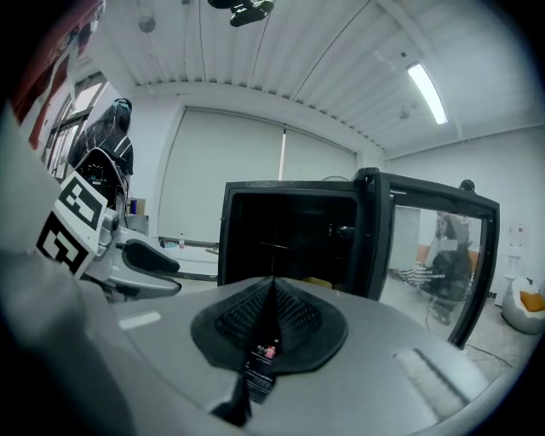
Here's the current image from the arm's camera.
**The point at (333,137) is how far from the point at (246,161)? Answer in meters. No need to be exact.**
1.9 m.

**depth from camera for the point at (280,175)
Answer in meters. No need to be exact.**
2.2 m.

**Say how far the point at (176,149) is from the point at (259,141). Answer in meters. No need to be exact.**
1.4 m.

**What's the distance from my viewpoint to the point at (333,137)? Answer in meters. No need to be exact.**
2.3 m.

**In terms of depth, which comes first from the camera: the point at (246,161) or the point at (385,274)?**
The point at (385,274).

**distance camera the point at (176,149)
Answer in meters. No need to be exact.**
1.7 m.

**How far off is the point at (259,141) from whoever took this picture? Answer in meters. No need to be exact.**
2.1 m.

